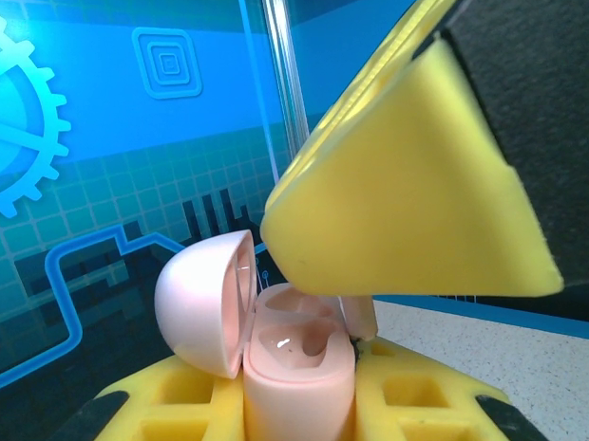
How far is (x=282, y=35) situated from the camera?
79.3 centimetres

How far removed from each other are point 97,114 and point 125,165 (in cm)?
8.5

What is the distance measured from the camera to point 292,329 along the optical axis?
71mm

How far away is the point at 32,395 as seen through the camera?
49.9 centimetres

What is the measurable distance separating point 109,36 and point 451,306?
2.503ft

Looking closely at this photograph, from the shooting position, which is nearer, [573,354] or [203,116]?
[573,354]

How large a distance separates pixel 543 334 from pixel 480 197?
2.258ft

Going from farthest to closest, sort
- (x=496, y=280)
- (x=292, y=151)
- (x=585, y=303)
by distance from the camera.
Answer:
(x=292, y=151) → (x=585, y=303) → (x=496, y=280)

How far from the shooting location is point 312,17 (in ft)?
2.494

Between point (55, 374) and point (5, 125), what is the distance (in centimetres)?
34.5

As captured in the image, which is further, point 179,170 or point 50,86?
point 179,170

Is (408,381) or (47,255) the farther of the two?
(47,255)

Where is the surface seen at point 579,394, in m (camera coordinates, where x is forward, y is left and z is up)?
(0.467, -0.364, -0.222)

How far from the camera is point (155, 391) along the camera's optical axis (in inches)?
2.40

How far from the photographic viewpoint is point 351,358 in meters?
0.062

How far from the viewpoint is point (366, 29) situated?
69.5cm

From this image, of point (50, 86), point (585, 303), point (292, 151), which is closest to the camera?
point (50, 86)

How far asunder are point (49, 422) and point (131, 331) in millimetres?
154

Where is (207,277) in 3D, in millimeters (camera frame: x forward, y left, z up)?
(62, 15, -10)

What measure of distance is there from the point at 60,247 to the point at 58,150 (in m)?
0.137

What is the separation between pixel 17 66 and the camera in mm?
480

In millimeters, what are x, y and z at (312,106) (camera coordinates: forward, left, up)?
(828, -39, 255)

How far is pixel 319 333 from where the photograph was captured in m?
0.072
